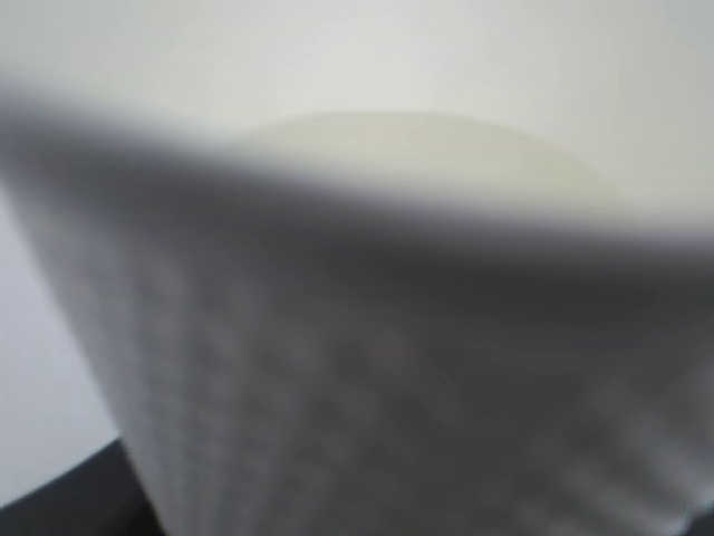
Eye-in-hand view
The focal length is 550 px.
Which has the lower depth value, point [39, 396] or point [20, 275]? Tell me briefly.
Point [39, 396] sits closer.

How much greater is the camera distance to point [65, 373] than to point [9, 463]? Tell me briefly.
By about 2.7 centimetres.

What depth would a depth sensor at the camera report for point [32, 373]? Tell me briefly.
Somewhere near 18.7 centimetres.

